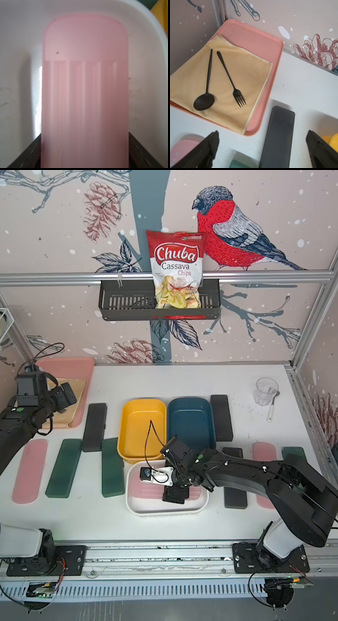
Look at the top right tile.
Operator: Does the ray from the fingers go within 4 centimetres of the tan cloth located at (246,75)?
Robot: No.
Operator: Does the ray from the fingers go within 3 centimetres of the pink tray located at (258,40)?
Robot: No.
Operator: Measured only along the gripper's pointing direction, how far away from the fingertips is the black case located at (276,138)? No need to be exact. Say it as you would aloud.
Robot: Ten centimetres.
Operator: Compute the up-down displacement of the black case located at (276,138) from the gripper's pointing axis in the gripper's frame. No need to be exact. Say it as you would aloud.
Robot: Fifteen centimetres down.
